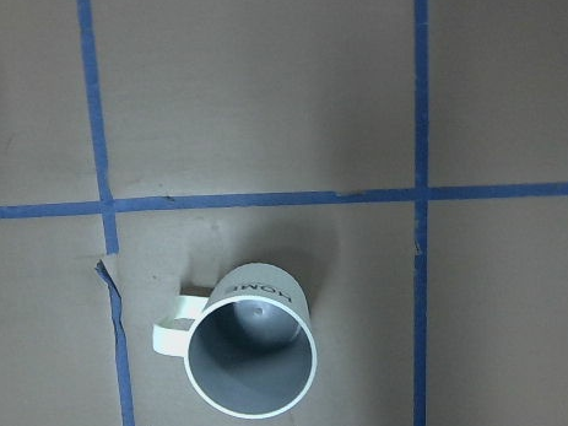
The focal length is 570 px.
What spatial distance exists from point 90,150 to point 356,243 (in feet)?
0.70

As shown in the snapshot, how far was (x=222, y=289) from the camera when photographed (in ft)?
1.31

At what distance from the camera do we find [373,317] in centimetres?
44.6

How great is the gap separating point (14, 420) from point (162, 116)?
28.2 centimetres

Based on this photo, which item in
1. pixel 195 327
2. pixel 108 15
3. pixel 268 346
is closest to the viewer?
pixel 195 327

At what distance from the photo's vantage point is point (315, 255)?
439mm

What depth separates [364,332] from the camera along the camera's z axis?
0.45 m

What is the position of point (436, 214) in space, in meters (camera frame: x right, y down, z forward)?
(0.115, 0.001, 0.432)

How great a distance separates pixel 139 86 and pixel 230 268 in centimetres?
15.2

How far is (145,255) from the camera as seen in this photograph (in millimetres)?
440

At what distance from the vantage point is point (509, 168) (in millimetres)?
426

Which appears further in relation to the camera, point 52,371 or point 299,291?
point 52,371

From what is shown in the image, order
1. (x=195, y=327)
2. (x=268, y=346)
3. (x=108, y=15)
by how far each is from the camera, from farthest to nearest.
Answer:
(x=268, y=346) > (x=108, y=15) > (x=195, y=327)

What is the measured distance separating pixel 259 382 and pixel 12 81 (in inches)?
11.25

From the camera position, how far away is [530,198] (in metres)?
0.43

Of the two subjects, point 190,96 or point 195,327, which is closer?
point 195,327

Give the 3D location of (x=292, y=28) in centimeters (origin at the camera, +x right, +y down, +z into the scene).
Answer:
(0.6, -13.2, 41.2)

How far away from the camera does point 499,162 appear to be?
1.396 ft

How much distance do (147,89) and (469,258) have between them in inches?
10.78

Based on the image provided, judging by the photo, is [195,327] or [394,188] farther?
[394,188]

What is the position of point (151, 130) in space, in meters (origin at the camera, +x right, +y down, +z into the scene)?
(-0.099, -0.061, 0.425)

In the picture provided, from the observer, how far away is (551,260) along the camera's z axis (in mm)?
437

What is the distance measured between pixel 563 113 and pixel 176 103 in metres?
0.28
